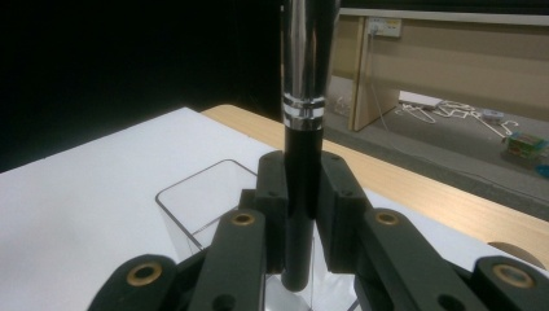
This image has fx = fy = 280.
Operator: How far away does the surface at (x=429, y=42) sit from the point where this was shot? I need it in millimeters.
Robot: 1329 millimeters
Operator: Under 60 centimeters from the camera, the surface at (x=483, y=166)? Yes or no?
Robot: no
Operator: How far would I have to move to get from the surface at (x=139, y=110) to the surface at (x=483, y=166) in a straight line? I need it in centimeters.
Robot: 169 centimeters
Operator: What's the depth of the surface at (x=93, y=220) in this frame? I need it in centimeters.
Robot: 31 centimeters
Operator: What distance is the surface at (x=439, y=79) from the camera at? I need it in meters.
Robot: 1.38 meters
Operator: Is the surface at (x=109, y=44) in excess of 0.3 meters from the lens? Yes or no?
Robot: yes
